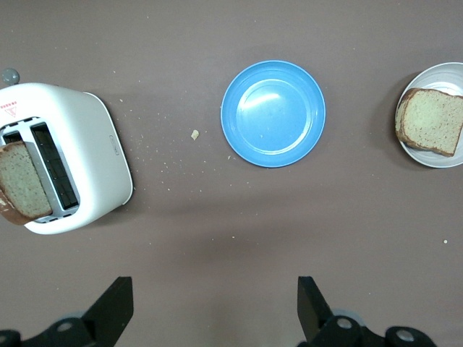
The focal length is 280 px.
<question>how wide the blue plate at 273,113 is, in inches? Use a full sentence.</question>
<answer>Side to side, the width of the blue plate at 273,113 is about 7.8 inches.</answer>
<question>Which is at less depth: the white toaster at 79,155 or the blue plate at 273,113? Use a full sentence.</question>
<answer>Out of the white toaster at 79,155 and the blue plate at 273,113, closest to the camera is the white toaster.</answer>
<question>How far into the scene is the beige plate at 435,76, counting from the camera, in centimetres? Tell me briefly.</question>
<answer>The depth of the beige plate at 435,76 is 52.9 centimetres.</answer>
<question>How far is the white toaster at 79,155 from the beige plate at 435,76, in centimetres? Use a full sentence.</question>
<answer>The straight-line distance between the white toaster at 79,155 and the beige plate at 435,76 is 64.1 centimetres.</answer>
